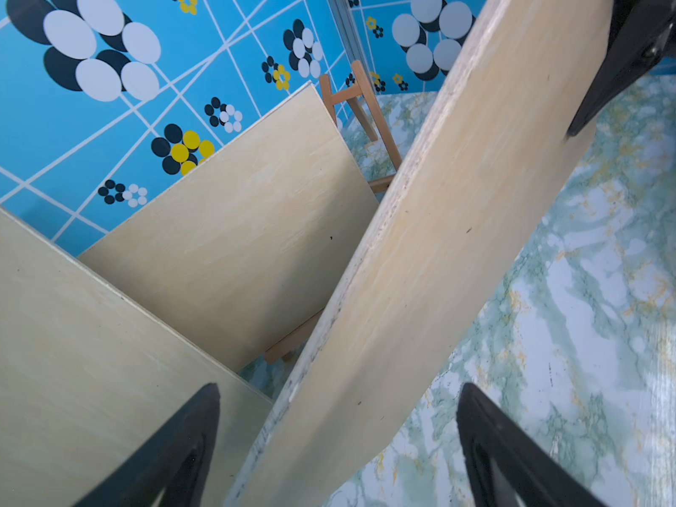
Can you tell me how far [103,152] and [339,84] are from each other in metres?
0.643

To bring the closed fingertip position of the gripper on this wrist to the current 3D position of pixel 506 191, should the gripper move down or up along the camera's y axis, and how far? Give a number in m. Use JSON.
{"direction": "up", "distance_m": 0.088}

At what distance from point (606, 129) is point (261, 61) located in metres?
0.708

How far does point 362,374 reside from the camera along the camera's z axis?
19.4 cm

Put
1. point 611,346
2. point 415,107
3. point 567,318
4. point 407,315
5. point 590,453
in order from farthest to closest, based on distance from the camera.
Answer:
point 415,107, point 567,318, point 611,346, point 590,453, point 407,315

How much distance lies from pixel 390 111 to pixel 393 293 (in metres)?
0.787

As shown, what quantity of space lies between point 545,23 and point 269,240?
0.407 meters

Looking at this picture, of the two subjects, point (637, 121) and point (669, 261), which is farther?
point (637, 121)

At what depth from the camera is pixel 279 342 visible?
0.546m

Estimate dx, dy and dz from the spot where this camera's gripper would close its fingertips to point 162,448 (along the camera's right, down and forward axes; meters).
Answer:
(-0.039, -0.003, -0.031)

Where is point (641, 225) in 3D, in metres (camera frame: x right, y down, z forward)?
(0.457, -0.039, 0.436)

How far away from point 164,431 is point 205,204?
0.399 meters

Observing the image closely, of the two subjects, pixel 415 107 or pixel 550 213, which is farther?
pixel 415 107

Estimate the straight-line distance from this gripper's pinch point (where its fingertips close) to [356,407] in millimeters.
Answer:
143

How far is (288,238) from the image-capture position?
0.471 m

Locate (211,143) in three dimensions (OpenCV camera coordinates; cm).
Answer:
(-26.7, -21.9, 58.0)

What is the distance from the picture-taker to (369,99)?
1.767 feet

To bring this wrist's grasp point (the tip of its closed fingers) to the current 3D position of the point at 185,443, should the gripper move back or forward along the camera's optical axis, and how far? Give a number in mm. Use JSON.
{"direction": "back", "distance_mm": 20}

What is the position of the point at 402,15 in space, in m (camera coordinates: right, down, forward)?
(0.163, -0.576, 0.707)

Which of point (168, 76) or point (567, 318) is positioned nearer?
point (567, 318)

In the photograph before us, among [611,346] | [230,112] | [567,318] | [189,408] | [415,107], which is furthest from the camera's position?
[415,107]

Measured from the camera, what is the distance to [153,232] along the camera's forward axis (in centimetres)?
42.0

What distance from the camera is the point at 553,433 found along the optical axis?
0.366 metres

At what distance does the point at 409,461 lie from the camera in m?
0.408

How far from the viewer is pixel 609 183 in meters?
0.483

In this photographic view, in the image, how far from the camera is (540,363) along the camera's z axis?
0.404 meters

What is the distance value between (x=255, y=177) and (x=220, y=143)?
9.67 inches
